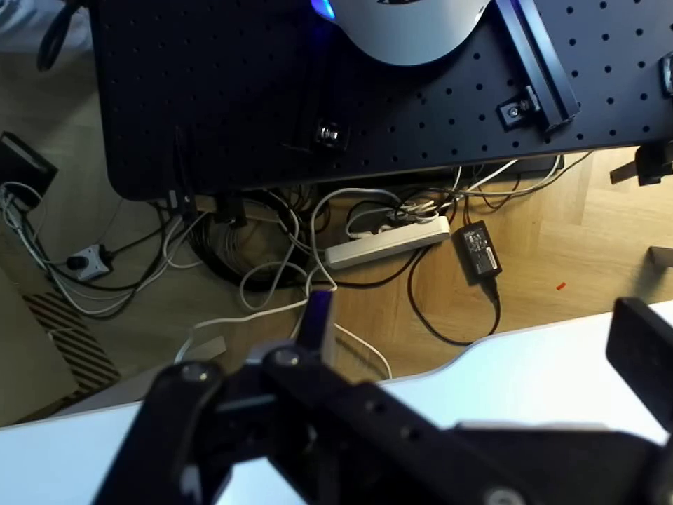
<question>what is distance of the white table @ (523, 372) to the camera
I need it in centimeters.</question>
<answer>55.6 cm.</answer>
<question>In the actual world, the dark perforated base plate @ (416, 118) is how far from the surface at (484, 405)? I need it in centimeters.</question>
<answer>32.4 cm.</answer>
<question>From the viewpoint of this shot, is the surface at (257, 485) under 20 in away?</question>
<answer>No.</answer>
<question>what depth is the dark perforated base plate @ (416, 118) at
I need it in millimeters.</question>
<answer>520 mm.</answer>
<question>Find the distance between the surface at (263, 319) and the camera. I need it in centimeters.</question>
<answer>141.3 cm.</answer>
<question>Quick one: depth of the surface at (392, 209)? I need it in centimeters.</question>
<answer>127.6 cm.</answer>
